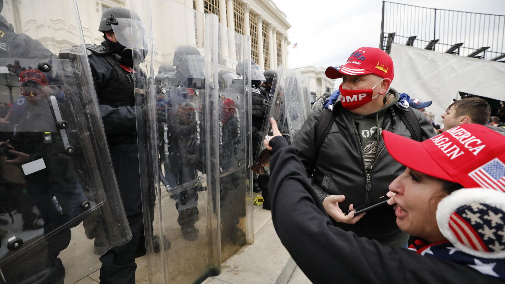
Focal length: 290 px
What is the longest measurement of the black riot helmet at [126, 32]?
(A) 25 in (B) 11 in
B
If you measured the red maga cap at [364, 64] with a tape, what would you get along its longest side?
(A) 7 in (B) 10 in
B
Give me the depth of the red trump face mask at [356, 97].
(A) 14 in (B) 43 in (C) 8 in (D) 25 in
B
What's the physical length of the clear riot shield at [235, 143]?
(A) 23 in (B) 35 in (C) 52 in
C
